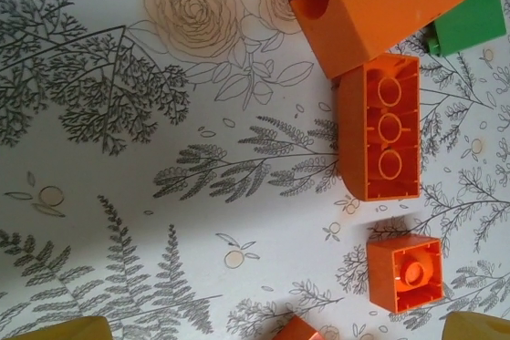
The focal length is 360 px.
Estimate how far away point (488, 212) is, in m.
0.218
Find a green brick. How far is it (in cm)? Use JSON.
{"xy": [474, 22], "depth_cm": 16.9}
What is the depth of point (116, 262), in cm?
13.5
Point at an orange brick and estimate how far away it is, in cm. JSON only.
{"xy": [406, 262], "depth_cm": 17.4}
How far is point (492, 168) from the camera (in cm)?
21.7
